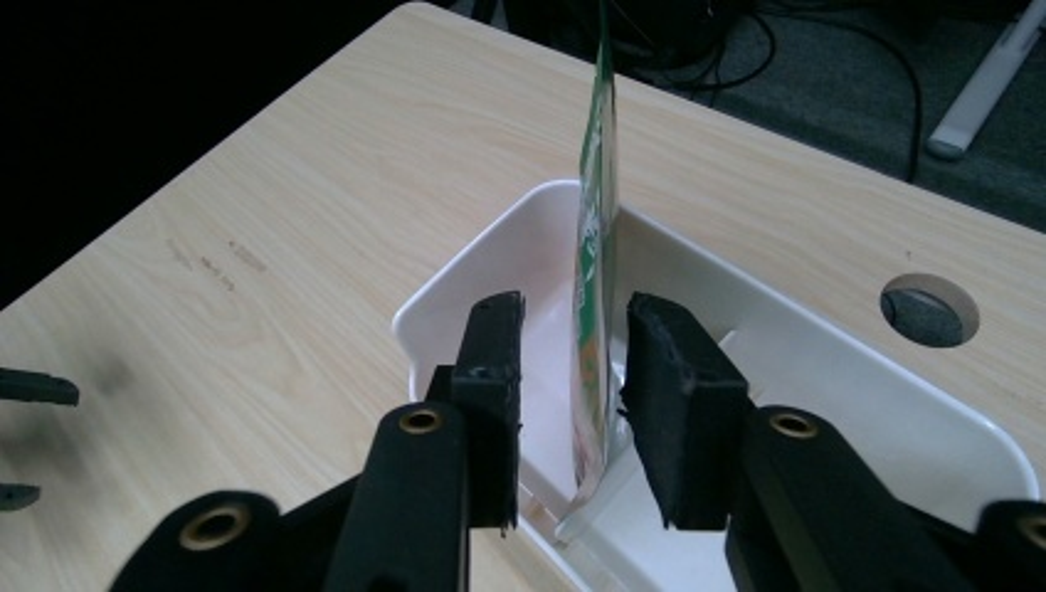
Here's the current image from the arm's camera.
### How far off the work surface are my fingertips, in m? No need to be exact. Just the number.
0.21

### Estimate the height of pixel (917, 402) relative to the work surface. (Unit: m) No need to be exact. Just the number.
0.09

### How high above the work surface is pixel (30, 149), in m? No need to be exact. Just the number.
0.03

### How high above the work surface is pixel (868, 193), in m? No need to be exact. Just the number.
0.00

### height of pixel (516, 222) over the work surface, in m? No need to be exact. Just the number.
0.08

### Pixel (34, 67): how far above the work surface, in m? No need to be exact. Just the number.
0.08

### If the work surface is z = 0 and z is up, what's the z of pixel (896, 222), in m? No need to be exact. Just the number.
0.00

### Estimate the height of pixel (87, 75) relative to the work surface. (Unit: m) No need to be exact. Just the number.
0.06

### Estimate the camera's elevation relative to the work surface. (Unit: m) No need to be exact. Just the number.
0.31

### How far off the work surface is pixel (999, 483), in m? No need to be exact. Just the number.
0.08

